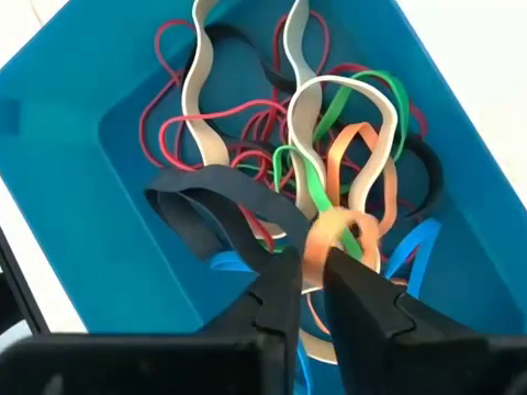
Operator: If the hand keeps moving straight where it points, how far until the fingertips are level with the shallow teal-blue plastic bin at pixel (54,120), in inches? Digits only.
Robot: 4
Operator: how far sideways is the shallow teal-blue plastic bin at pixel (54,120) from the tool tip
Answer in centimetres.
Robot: 14 left
